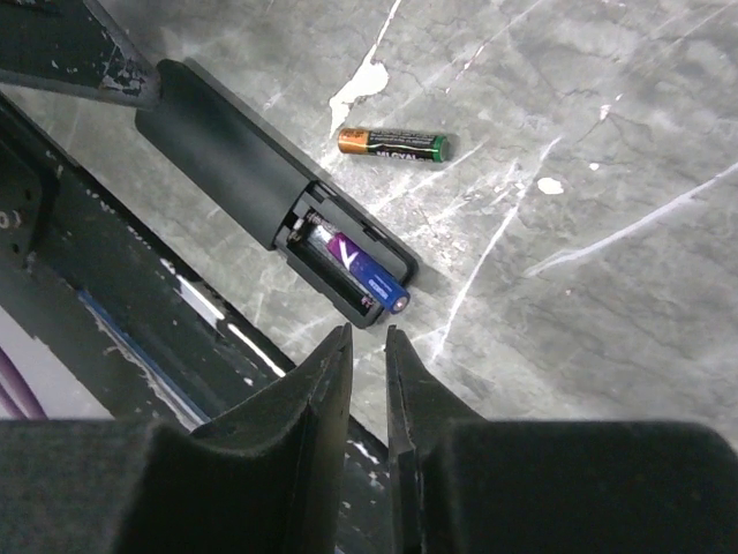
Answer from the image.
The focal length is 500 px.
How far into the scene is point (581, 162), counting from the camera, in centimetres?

16 cm.

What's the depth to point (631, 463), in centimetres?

3 cm.

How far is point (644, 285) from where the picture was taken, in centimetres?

16 cm.

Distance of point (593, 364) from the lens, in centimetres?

18 cm.

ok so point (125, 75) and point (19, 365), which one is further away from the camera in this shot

Point (19, 365).

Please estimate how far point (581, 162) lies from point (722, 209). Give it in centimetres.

4 cm.

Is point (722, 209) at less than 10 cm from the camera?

No.

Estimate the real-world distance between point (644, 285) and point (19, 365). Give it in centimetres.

39 cm.

